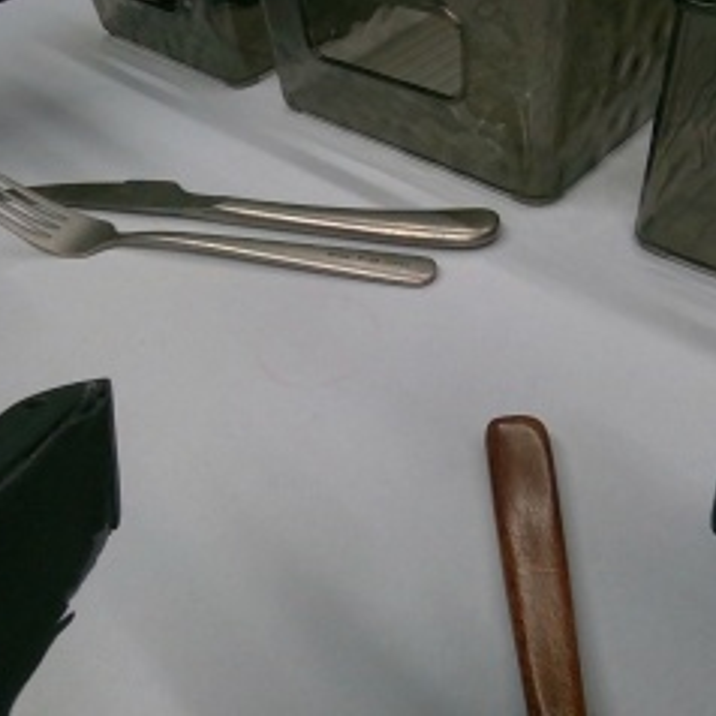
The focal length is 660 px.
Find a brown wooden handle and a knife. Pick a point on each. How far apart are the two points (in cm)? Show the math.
Brown wooden handle: pixel (524, 482), depth ≈ 15.6 cm
Knife: pixel (431, 227), depth ≈ 22.6 cm
Difference in the image plane ≈ 7.6 cm
Depth difference = 22.6 - 15.6 = 7.0 cm
Distance = sqrt(difference in the image plane^2 + depth difference^2) = sqrt(7.6^2 + 7.0^2) = 10.3 cm
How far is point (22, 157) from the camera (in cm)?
32.1
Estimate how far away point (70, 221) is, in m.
0.268
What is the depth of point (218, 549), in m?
0.163
